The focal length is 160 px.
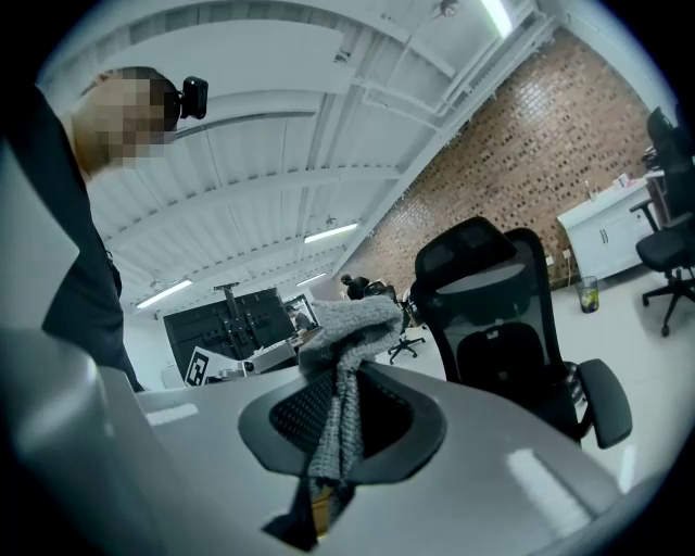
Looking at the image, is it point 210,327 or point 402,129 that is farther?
point 402,129

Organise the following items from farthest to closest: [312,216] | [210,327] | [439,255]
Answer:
[312,216]
[210,327]
[439,255]

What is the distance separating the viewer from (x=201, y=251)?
2.130m

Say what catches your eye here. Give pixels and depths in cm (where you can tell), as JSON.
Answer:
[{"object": "grey knitted cloth", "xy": [345, 359]}, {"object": "chair", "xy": [500, 316], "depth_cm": 42.2}]

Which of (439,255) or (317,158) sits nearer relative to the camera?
(439,255)

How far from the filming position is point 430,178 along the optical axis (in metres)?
2.319

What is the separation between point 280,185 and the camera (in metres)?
1.775

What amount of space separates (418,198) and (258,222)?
275.9 centimetres

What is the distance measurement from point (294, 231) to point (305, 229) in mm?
233

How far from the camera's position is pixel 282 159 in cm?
158.8

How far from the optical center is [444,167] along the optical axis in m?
2.042

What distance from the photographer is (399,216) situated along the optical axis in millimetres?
3174

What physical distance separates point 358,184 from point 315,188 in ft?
2.693

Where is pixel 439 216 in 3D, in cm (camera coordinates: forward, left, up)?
(246.5, -152.9, 103.4)

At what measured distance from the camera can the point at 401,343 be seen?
7.882 ft

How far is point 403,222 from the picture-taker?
314.1cm

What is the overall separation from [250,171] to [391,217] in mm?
2753

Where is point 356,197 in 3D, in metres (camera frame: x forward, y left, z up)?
(2.993, -0.165, 1.571)
